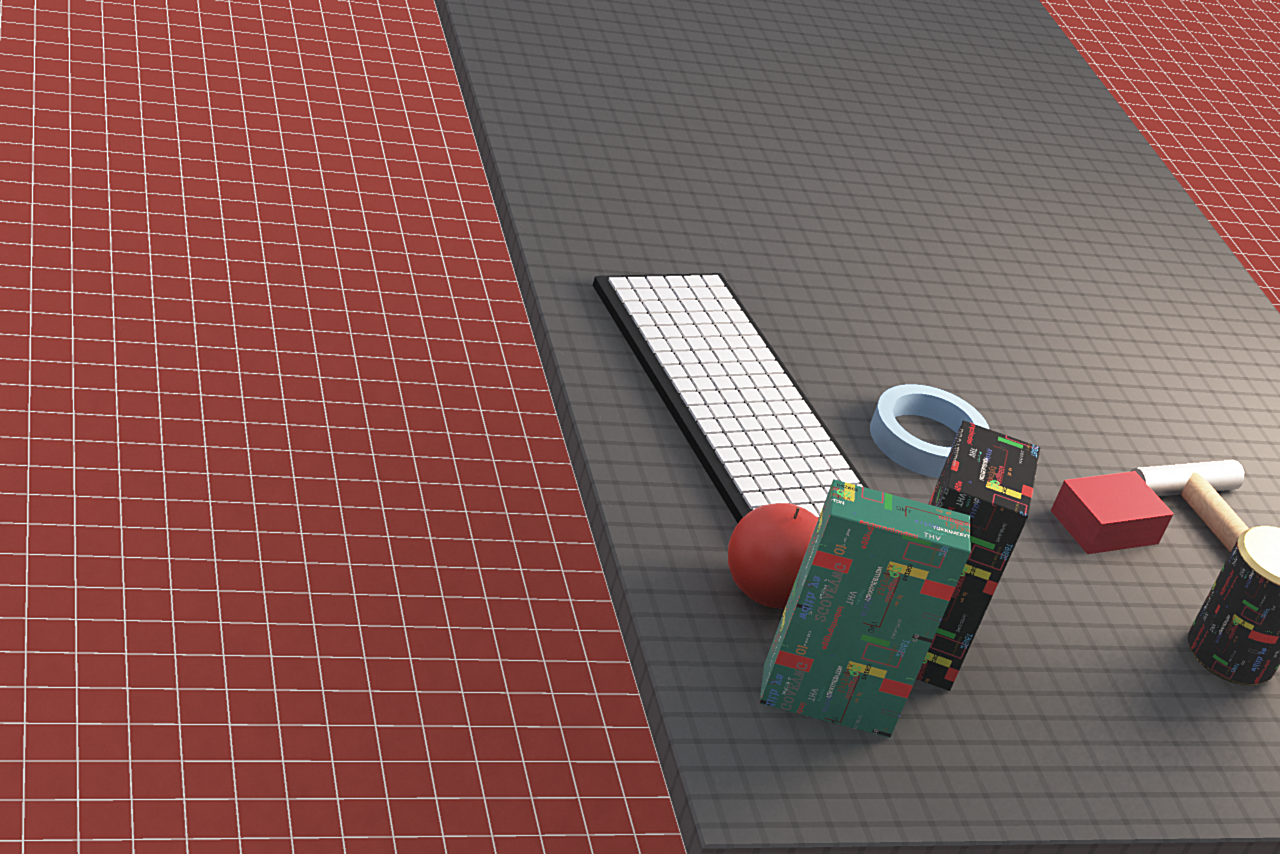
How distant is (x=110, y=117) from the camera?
11.435ft

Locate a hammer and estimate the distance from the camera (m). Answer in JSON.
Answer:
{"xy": [1202, 492], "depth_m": 1.820}

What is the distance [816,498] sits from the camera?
1.690 metres

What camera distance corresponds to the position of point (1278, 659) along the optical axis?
5.389 feet

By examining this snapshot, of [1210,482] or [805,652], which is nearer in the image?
[805,652]

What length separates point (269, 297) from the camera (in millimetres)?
3180

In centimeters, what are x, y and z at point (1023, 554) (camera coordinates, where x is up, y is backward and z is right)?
(-10.6, -172.5, 31.9)

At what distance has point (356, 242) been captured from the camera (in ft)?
11.018

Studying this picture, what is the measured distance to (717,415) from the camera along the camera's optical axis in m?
1.750

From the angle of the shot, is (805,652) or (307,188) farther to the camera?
(307,188)

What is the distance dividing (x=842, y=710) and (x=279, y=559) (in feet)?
4.482

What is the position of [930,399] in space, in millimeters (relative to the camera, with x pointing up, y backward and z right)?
(24, -1843, 258)

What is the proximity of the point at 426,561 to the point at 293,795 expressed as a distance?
1.529 feet

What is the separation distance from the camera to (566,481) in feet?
9.809

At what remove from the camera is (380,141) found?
142.99 inches

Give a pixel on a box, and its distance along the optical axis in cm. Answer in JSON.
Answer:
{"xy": [864, 608], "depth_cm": 144.1}

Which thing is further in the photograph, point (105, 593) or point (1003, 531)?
point (105, 593)

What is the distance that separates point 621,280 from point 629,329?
72 millimetres

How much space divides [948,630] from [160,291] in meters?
1.887
